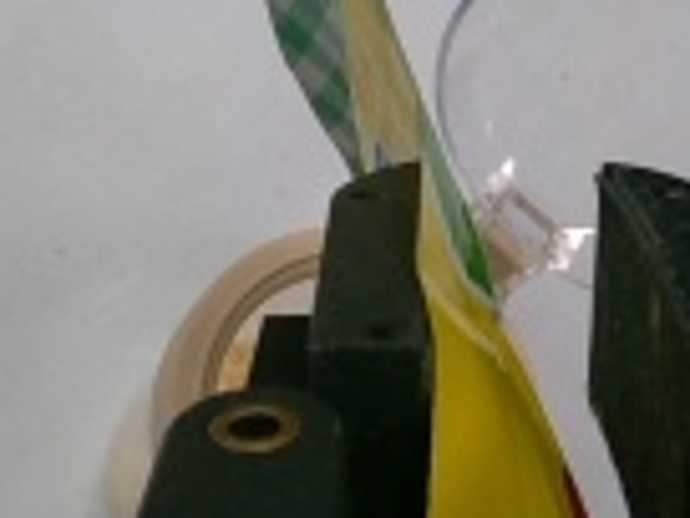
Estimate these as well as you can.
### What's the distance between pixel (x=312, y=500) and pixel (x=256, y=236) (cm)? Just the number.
26.2

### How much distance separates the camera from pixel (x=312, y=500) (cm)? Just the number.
6.8

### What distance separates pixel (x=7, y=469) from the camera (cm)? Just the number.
28.5

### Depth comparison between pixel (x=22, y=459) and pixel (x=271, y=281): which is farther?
pixel (x=22, y=459)

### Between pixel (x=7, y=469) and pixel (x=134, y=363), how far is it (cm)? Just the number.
4.2

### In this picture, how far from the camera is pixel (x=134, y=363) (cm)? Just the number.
30.4

